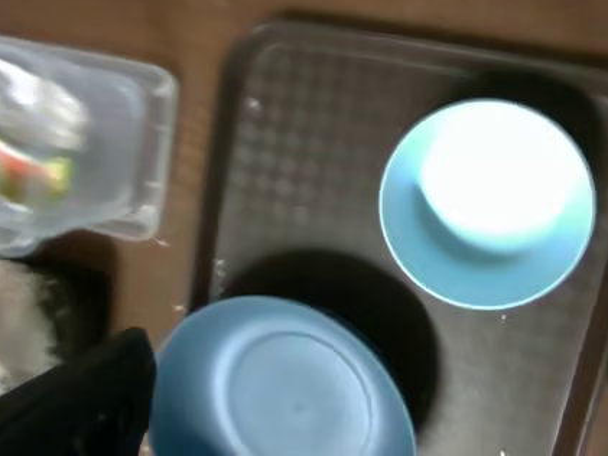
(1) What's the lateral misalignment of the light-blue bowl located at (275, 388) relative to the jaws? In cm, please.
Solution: left: 8.0 centimetres
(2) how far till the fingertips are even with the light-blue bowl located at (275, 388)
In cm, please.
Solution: about 19.6 centimetres
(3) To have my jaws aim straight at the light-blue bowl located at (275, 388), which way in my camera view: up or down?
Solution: down
